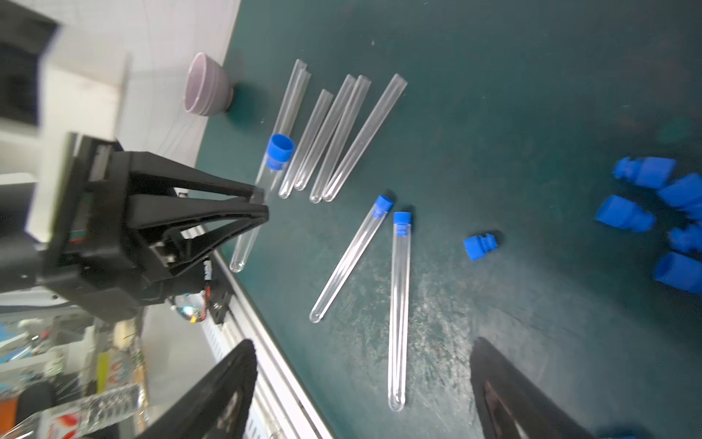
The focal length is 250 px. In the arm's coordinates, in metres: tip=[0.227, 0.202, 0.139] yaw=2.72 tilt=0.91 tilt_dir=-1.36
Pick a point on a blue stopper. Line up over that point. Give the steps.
Blue stopper: pixel (620, 212)
Spot straight below the gripper: (461, 314)
Gap right in the image ~ 0.098 m
Gap up in the image ~ 0.063 m
Image right, in the arm's axes = (cos(yaw), sin(yaw)) = (cos(2.72), sin(2.72)) = (-0.912, 0.409)
Image up, in the arm's axes = (-sin(yaw), cos(yaw)) = (-0.409, -0.912)
Move = gap right * image right + gap up * image up = 0.098 * (-0.912, 0.409) + 0.063 * (-0.409, -0.912) = (-0.115, -0.017) m
Target = tip + move = (0.227, 0.202) + (-0.115, -0.017) = (0.112, 0.185) m
Distance to move = sqrt((-0.115)**2 + (-0.017)**2) = 0.116 m
Already lined up (within 0.02 m)? 0.116 >= 0.02, so no
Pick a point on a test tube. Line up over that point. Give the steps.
Test tube: pixel (381, 207)
Spot straight below the gripper: (461, 314)
Gap right in the image ~ -0.066 m
Gap up in the image ~ 0.090 m
Image right, in the arm's axes = (cos(yaw), sin(yaw)) = (cos(2.72), sin(2.72)) = (-0.912, 0.409)
Image up, in the arm's axes = (-sin(yaw), cos(yaw)) = (-0.409, -0.912)
Move = gap right * image right + gap up * image up = -0.066 * (-0.912, 0.409) + 0.090 * (-0.409, -0.912) = (0.023, -0.109) m
Target = tip + move = (0.227, 0.202) + (0.023, -0.109) = (0.250, 0.093) m
Distance to move = sqrt(0.023**2 + (-0.109)**2) = 0.111 m
Already lined up (within 0.02 m)? 0.111 >= 0.02, so no
